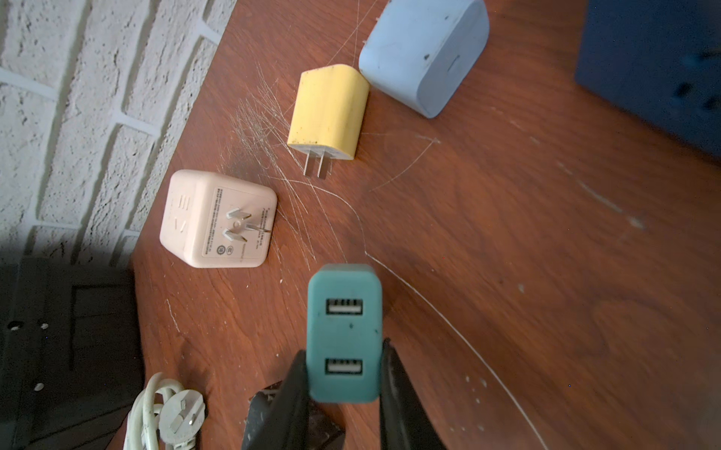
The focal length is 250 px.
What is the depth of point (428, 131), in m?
0.127
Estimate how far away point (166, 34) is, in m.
0.294
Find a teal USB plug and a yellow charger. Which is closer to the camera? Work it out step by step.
Teal USB plug: at (343, 311), depth ≈ 8.2 cm
Yellow charger: at (328, 113), depth ≈ 13.7 cm
Compare the depths: 8.2 < 13.7
Closer to the camera: teal USB plug
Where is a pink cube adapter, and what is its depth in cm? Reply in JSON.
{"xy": [218, 220], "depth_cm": 15.8}
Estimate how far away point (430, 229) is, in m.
0.120
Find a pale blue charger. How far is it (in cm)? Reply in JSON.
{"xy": [425, 51], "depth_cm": 10.4}
